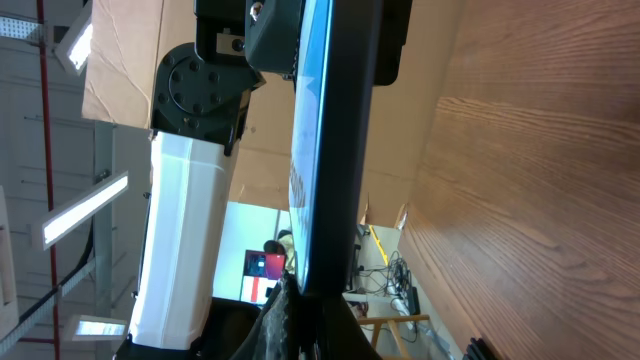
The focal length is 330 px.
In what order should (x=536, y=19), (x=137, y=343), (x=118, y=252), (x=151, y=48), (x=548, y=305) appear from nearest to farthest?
1. (x=137, y=343)
2. (x=548, y=305)
3. (x=536, y=19)
4. (x=151, y=48)
5. (x=118, y=252)

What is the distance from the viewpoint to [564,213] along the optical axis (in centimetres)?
41.1

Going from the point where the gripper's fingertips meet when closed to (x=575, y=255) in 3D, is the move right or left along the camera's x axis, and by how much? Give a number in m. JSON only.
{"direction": "right", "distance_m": 0.312}

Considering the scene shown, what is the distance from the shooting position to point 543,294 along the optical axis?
1.389 ft

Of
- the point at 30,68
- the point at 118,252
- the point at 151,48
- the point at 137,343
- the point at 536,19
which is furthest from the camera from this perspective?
the point at 118,252

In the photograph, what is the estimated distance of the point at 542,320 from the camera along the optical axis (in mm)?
420

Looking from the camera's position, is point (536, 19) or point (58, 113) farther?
point (58, 113)

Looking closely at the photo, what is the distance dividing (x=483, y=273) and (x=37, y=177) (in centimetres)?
370.7

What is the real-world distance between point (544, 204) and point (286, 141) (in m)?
0.559

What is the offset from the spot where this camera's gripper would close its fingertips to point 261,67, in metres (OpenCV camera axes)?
(-0.024, -0.083, 0.046)

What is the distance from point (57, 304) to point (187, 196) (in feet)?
12.746

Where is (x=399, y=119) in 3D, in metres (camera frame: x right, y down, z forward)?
(0.209, -0.151, 0.827)

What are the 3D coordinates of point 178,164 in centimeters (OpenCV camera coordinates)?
(-10.4, -1.1, 24.2)

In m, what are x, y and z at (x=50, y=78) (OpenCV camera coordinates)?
(-2.320, -0.871, 2.795)

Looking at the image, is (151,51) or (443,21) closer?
(151,51)

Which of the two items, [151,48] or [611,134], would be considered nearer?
[611,134]

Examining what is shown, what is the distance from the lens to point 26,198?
2.958 metres

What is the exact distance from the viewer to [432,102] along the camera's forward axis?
818 millimetres

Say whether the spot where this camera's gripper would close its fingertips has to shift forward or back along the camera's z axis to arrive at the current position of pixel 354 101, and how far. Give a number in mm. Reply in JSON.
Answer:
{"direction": "back", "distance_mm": 47}

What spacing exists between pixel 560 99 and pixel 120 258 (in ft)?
14.476

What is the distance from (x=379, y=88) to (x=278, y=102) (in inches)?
9.91

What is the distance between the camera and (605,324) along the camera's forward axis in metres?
0.345

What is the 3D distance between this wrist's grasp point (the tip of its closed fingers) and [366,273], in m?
3.610

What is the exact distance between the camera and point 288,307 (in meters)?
0.073

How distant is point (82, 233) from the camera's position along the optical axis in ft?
10.896

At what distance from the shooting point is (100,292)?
11.930ft

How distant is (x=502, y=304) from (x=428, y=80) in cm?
53.7
